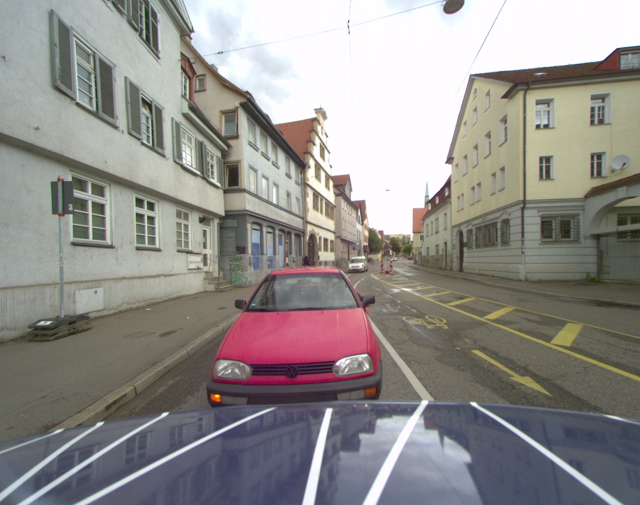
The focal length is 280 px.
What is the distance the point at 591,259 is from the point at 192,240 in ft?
65.6

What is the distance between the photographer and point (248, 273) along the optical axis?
1441 cm

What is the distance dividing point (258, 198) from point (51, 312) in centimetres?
1099

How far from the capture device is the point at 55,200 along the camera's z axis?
542 centimetres

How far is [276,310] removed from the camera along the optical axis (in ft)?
14.8

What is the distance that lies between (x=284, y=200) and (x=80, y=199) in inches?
540

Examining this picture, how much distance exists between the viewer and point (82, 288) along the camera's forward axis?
6554mm

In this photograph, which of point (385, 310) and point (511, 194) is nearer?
point (385, 310)

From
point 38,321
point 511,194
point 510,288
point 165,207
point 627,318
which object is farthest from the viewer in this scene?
point 511,194

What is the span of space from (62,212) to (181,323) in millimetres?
3225

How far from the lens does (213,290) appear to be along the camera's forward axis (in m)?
12.1

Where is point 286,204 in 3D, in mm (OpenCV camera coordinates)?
(-2380, -3436, 20212)

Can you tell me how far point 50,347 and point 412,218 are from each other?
2489 inches

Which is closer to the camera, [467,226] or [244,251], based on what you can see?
[244,251]

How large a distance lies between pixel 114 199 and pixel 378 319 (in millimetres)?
7710

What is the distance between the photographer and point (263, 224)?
16280mm

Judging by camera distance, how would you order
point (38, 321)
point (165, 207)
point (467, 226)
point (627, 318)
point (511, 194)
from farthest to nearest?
1. point (467, 226)
2. point (511, 194)
3. point (165, 207)
4. point (627, 318)
5. point (38, 321)

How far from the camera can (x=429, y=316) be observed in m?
7.36

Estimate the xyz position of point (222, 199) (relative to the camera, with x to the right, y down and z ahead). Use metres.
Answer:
(-4.73, -2.56, 13.84)

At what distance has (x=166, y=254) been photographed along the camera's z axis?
9768mm

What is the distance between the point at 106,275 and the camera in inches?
287

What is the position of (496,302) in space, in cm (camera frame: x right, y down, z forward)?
(628, 178, 947)

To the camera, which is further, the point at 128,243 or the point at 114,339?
the point at 128,243
